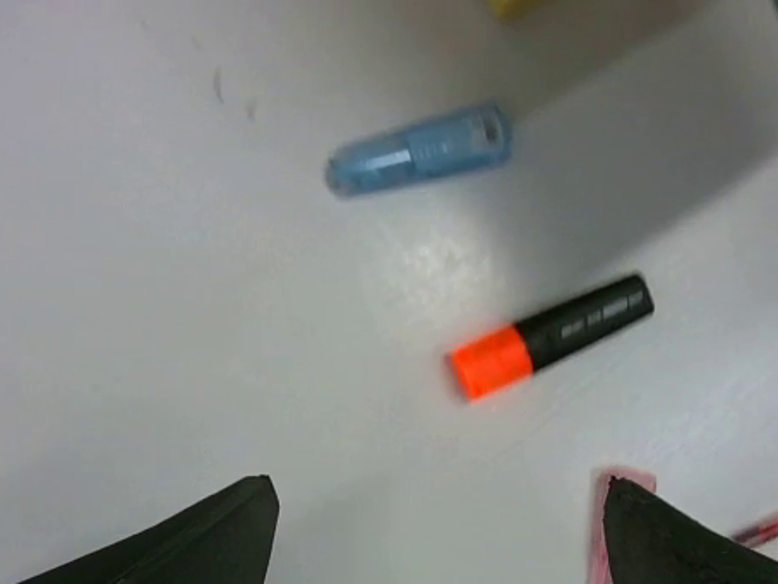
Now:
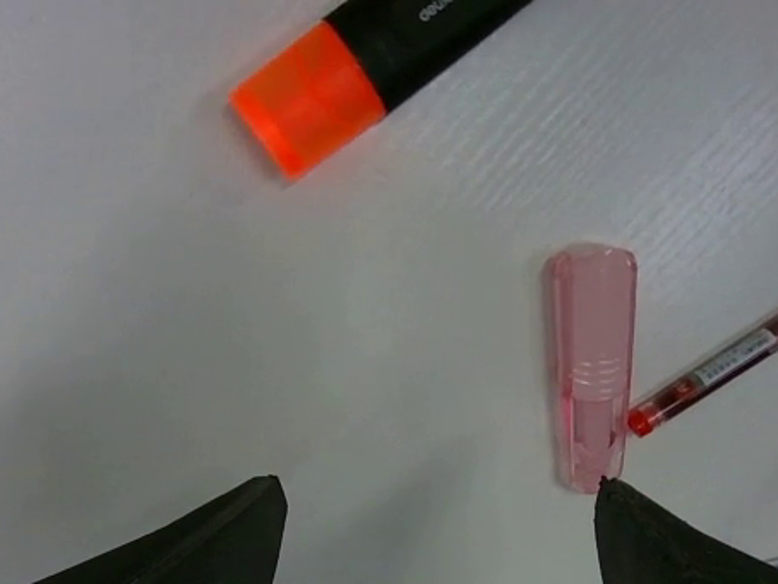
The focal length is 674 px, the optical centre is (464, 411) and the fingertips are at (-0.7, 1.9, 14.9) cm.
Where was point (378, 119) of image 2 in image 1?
[527, 377]
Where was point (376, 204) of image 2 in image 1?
[511, 422]
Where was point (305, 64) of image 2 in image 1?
[496, 342]
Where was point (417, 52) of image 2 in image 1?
[556, 348]
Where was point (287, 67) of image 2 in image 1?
[487, 343]
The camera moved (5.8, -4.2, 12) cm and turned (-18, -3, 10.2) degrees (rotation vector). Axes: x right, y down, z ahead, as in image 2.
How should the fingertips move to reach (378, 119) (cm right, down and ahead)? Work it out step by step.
Same point in image 1: (527, 377)
Lens distortion: small
Corrected for the turn = (527, 377) rotated by (18, 3, -10.2) degrees = (541, 139)
Disparity in x = 541 - 378 = 163 px
Pixels from centre = 541 - 464 = 77 px
Depth = (focal length * move right - pixels from centre * move ahead) / disparity = (674 * 5.8 - 77 * 12) / 163 = (3909.2 - 924) / 163 = 2985.2 / 163 = 18.3 cm
Right of the camera = (x - centre x) * depth / focal length = (378 - 464) * 18.3 / 674 = -2.3 cm
Down from the camera = (y - centre y) * depth / focal length = (119 - 411) * 18.3 / 674 = -7.9 cm
Offset = (right, down, depth) - fingertips = (-2.3, -7.9, 18.3) - (-0.7, 1.9, 14.9) = (-1.6, -9.8, 3.4) cm
Between the fingers? no
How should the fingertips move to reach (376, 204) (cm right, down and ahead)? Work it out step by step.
Same point in image 1: (511, 422)
Lens distortion: small
Corrected for the turn = (511, 422) rotated by (18, 3, -10.2) degrees = (532, 192)
Disparity in x = 532 - 376 = 156 px
Pixels from centre = 532 - 464 = 68 px
Depth = (focal length * move right - pixels from centre * move ahead) / disparity = (674 * 5.8 - 68 * 12) / 156 = (3909.2 - 816) / 156 = 3093.2 / 156 = 19.8 cm
Right of the camera = (x - centre x) * depth / focal length = (376 - 464) * 19.8 / 674 = -2.6 cm
Down from the camera = (y - centre y) * depth / focal length = (204 - 411) * 19.8 / 674 = -6.1 cm
Offset = (right, down, depth) - fingertips = (-2.6, -6.1, 19.8) - (-0.7, 1.9, 14.9) = (-1.9, -8.0, 4.9) cm
Between the fingers? no
